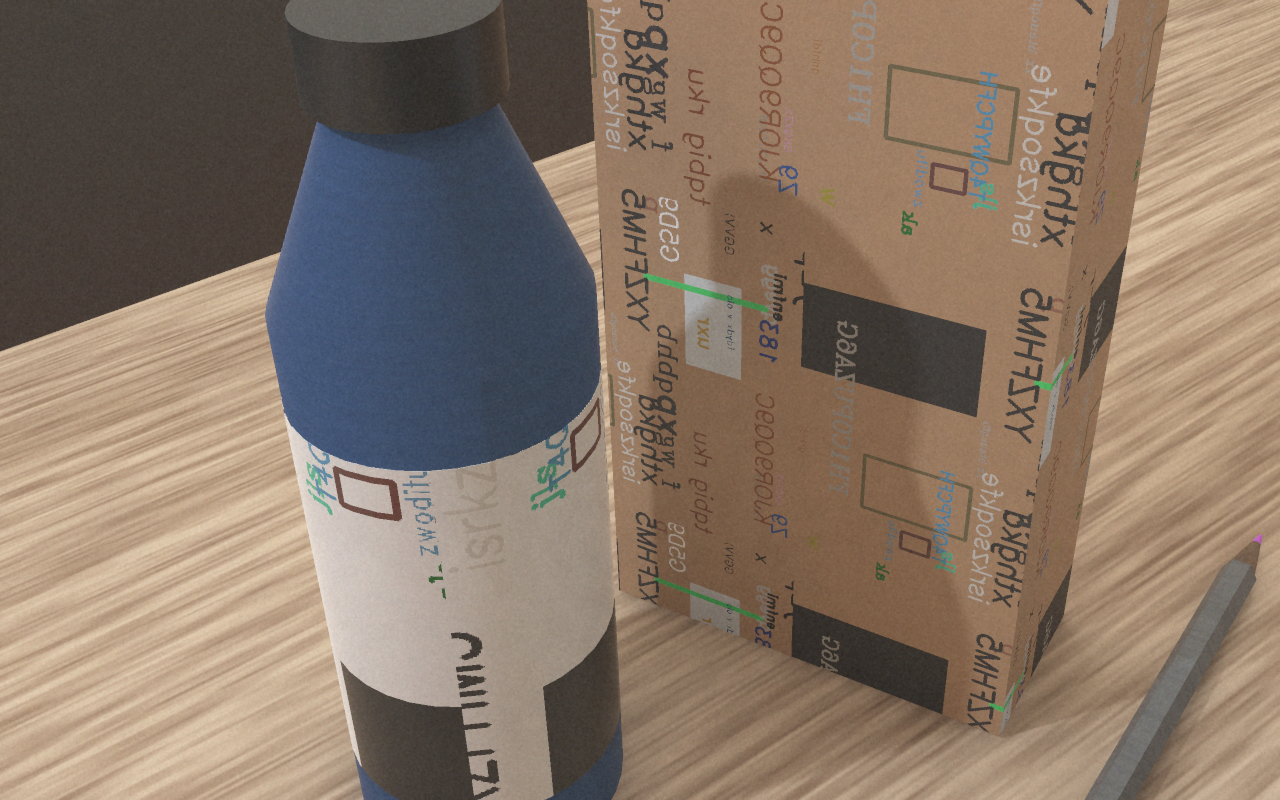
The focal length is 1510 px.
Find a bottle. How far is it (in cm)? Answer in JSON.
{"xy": [446, 415], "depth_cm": 21.9}
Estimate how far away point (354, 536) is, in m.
0.24
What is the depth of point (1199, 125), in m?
0.52
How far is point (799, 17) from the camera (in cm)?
24.0
